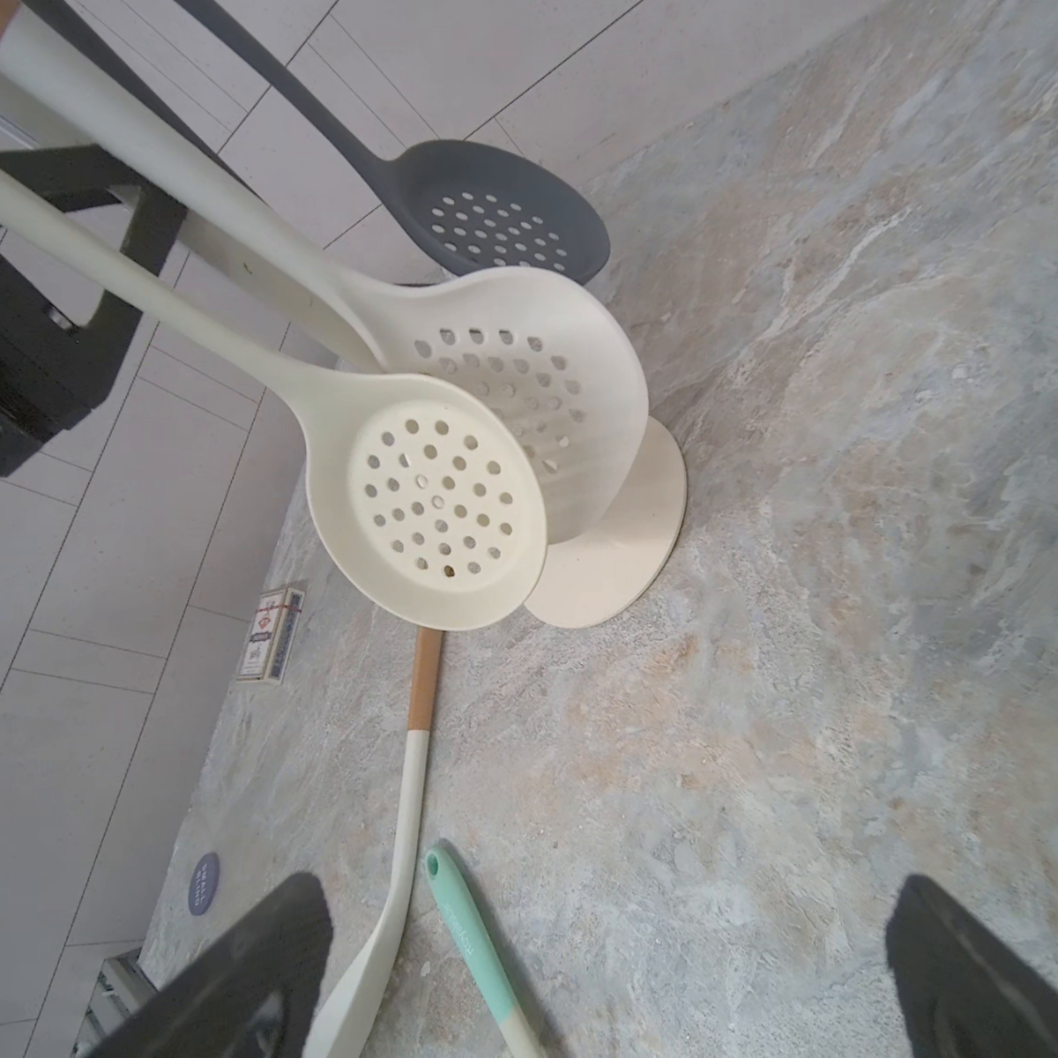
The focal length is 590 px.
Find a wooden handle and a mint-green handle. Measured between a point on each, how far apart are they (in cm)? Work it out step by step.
Wooden handle: at (428, 655), depth ~ 43.5 cm
Mint-green handle: at (445, 879), depth ~ 35.9 cm
Offset in the image plane ~ 11.9 cm
Depth offset = 43.5 - 35.9 = 7.6 cm
Total distance = sqrt(offset in the image plane**2 + depth offset**2) = sqrt(11.9**2 + 7.6**2) = 14.1 cm
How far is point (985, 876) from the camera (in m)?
0.214
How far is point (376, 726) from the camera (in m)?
0.469
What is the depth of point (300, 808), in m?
0.498
